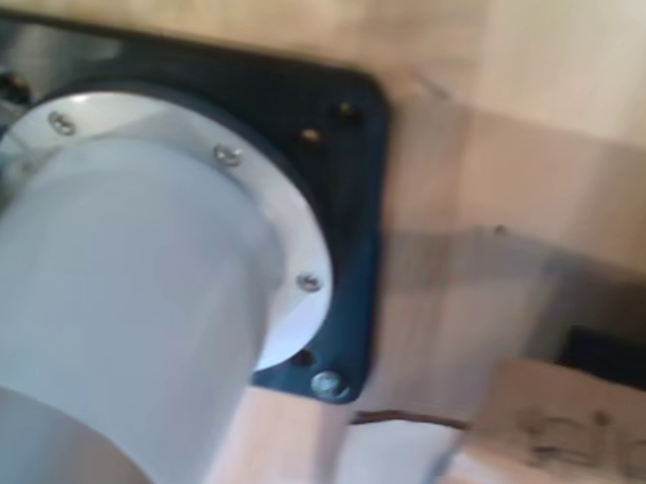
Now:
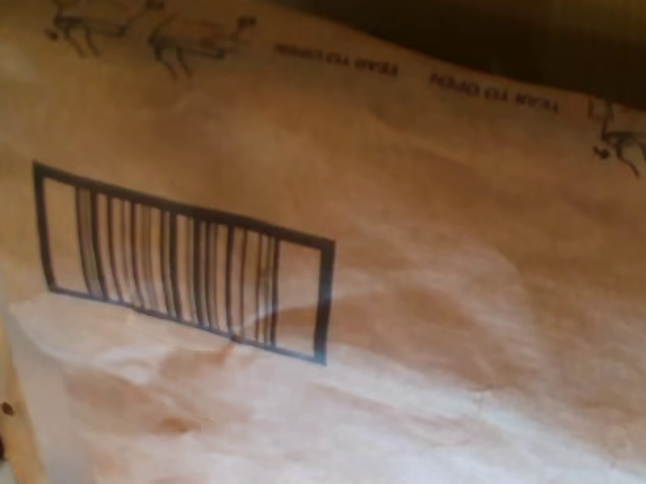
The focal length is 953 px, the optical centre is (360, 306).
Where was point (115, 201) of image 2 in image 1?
out of view
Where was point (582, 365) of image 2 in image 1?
out of view
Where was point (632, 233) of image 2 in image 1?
out of view
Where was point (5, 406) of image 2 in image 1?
out of view
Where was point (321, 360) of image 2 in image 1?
out of view
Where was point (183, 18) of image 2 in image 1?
[632, 437]
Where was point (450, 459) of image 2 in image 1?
out of view
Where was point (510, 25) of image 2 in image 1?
out of view
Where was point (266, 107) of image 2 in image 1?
out of view
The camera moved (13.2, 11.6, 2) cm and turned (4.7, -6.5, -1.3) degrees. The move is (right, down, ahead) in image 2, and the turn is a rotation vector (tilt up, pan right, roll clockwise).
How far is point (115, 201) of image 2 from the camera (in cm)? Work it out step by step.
Same point in image 1: out of view, so can't triangulate
Depth by eye: about 21.6 cm
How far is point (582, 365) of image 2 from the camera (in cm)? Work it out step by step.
Same point in image 1: out of view, so can't triangulate
Depth by eye: about 20.3 cm
